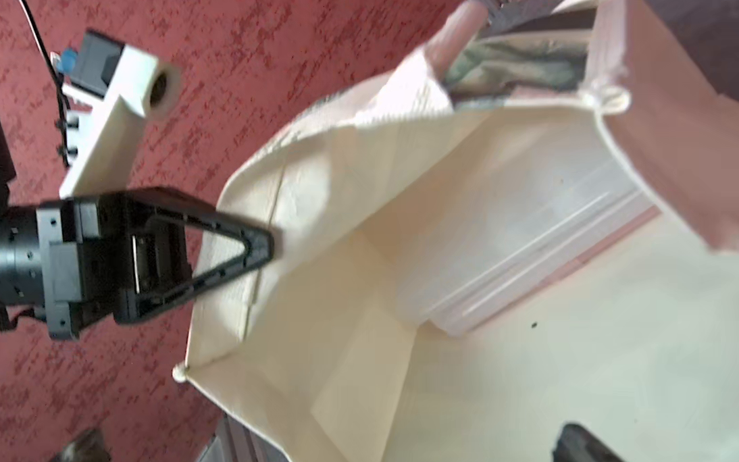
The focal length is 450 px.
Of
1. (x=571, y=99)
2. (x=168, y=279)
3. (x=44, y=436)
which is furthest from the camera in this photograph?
(x=44, y=436)

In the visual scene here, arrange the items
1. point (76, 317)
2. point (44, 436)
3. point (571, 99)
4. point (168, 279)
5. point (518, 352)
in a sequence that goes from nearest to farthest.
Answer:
point (571, 99), point (76, 317), point (168, 279), point (518, 352), point (44, 436)

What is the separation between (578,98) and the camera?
153 millimetres

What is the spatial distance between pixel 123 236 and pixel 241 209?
63mm

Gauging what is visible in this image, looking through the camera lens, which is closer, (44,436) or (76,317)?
(76,317)

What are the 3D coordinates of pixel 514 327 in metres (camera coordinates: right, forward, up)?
(0.109, 0.367, -0.068)

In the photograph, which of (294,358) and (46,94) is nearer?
(294,358)

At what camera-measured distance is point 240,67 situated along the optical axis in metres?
0.638

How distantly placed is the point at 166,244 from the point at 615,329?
286mm

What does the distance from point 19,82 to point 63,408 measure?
1.373ft

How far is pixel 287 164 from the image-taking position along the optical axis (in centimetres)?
23.2

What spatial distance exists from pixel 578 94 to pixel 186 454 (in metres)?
0.745

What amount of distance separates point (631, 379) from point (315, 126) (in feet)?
0.778

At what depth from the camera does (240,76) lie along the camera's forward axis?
640 mm

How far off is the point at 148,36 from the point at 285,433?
53.9 cm

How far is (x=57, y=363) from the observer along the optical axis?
60.0cm

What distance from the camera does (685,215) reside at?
14.5 centimetres

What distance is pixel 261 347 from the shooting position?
0.905 feet

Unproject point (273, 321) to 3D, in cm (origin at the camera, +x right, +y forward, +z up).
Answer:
(-6.1, 28.1, -5.2)

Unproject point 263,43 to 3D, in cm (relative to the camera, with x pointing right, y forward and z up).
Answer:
(-15.9, 64.8, 26.1)

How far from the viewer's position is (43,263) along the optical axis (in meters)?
0.205

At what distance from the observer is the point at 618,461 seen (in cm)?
9.0

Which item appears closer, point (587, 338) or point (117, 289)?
point (117, 289)
